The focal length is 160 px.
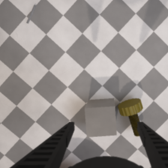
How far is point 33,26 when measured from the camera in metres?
0.271

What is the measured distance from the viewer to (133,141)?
0.915 feet

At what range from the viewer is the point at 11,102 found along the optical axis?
0.982 ft

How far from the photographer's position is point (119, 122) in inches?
10.89

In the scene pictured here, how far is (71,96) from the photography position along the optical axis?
0.282 meters

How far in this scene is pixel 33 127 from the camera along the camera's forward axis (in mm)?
301

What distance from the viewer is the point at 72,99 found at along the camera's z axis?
0.283 meters

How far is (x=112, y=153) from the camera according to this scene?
0.289m
